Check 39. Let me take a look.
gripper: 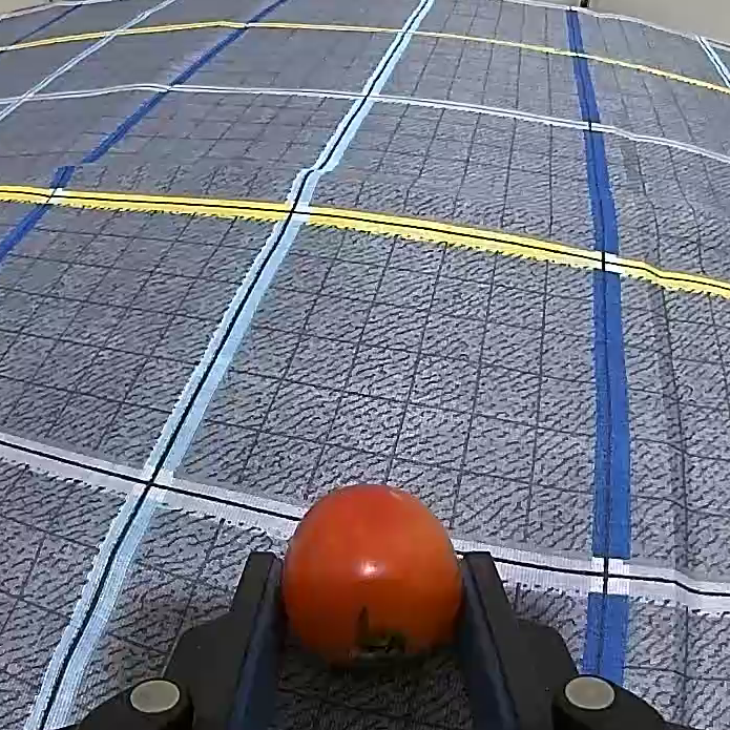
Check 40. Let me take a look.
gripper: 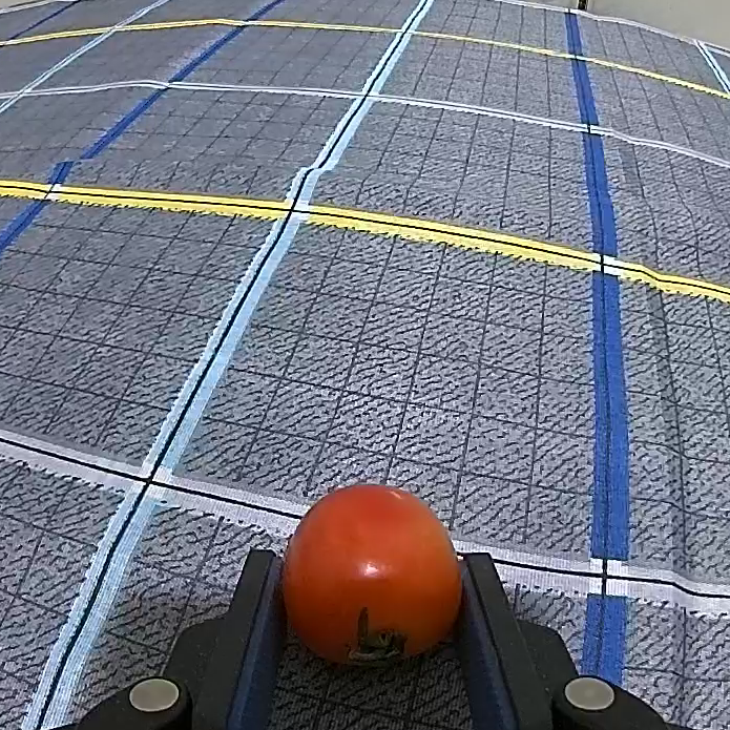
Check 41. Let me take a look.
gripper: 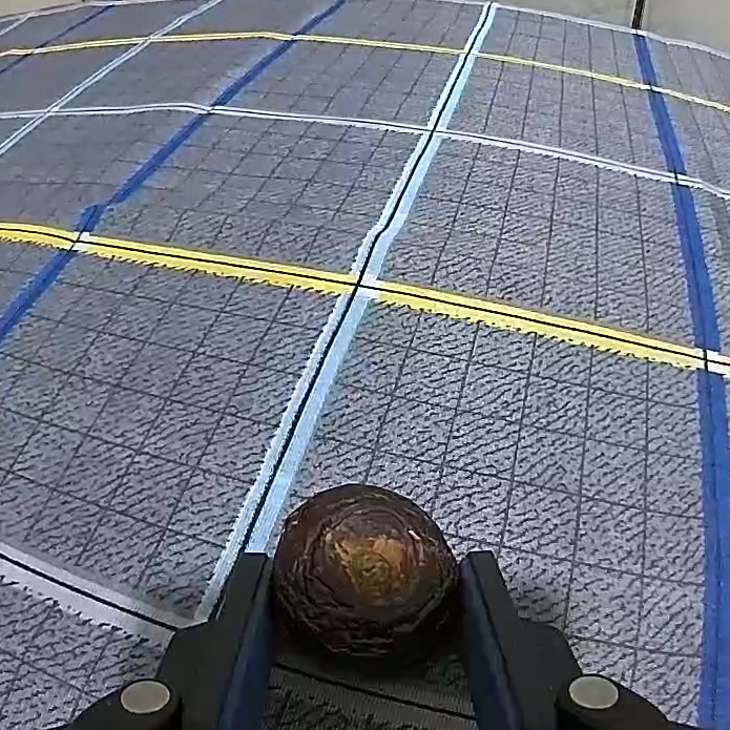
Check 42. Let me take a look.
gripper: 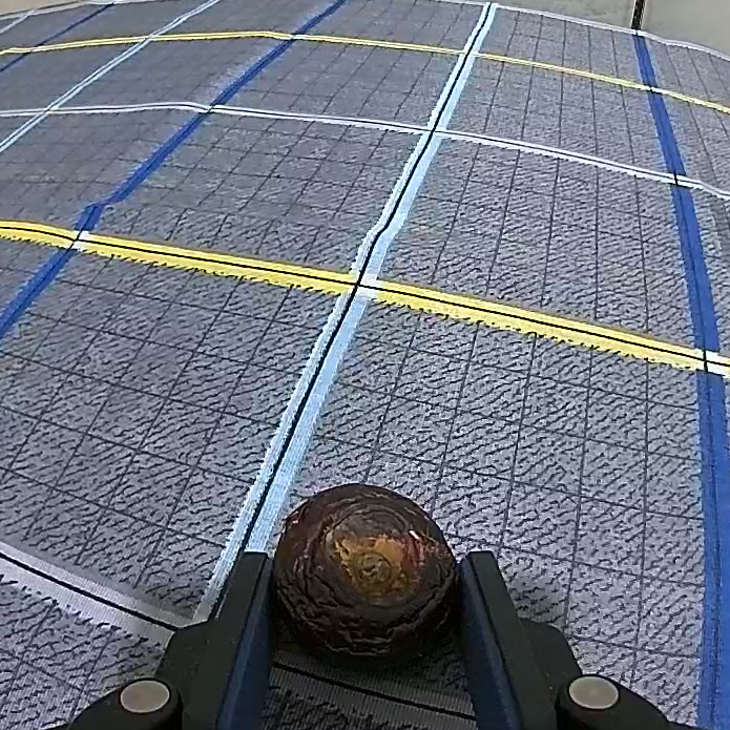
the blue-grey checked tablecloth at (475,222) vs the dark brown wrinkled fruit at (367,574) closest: the dark brown wrinkled fruit
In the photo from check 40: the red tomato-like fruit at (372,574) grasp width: 3.0 centimetres
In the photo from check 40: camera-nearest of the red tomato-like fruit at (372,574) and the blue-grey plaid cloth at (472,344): the red tomato-like fruit
